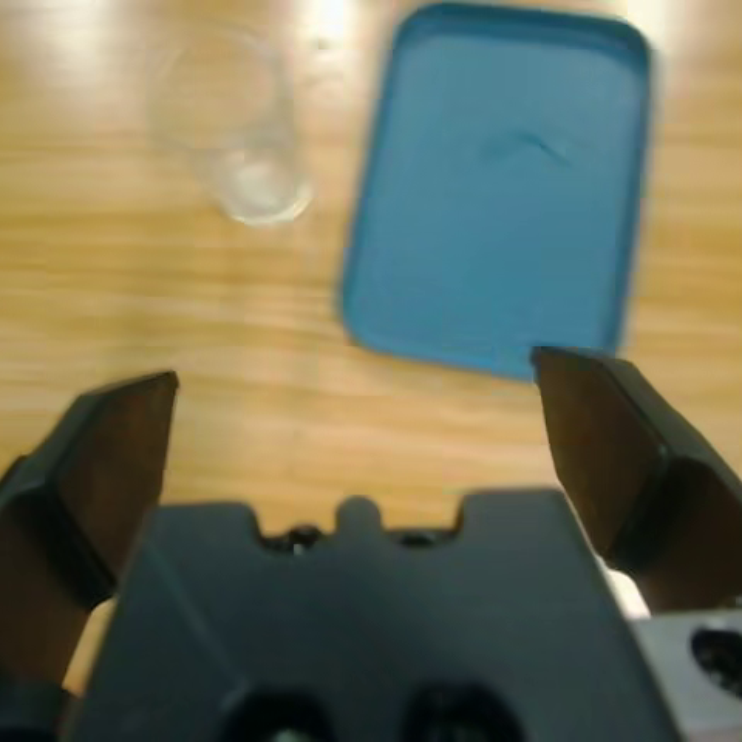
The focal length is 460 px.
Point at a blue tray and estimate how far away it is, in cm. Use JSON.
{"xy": [498, 186], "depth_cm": 29.3}
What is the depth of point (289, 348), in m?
0.300
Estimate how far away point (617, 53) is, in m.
0.291
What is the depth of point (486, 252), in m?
0.291
